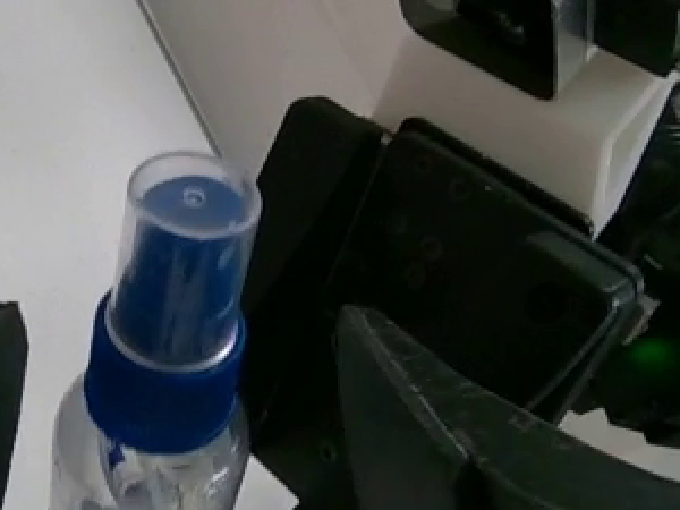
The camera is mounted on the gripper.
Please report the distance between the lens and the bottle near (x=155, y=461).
Roughly 131 millimetres
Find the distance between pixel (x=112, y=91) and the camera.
Roughly 743 millimetres
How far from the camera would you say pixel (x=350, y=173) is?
Roughly 198 millimetres
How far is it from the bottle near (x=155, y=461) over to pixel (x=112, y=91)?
Roughly 657 millimetres
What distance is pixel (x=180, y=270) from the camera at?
Roughly 112 millimetres
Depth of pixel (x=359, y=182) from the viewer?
Roughly 201 millimetres
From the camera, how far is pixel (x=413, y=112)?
Roughly 211 millimetres
